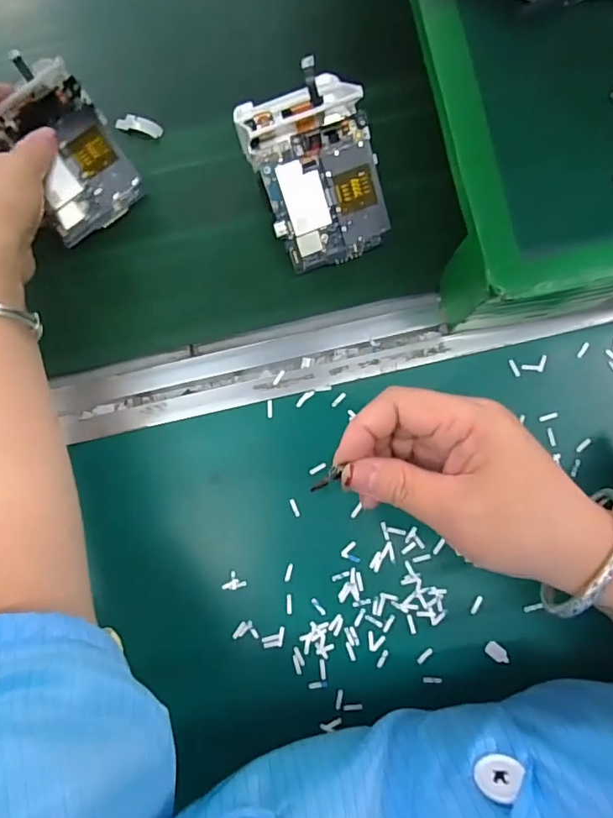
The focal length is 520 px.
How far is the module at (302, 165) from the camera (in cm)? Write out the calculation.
Edges: (303, 58), (368, 251)
Actual span ≈ 13.2 cm
Span in pixels = sqrt((368 - 303)^2 + (251 - 58)^2) = 204 px
Distance from the camera = focal length * actual span / span in pixels = 520 * 13.2 / 204 = 33.6 cm
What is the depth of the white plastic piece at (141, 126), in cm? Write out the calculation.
Edges: (116, 120), (163, 132)
Actual span ≈ 3.5 cm
Span in pixels = sqrt((163 - 116)^2 + (132 - 120)^2) = 49 px
Distance from the camera = focal length * actual span / span in pixels = 520 * 3.5 / 49 = 37.1 cm
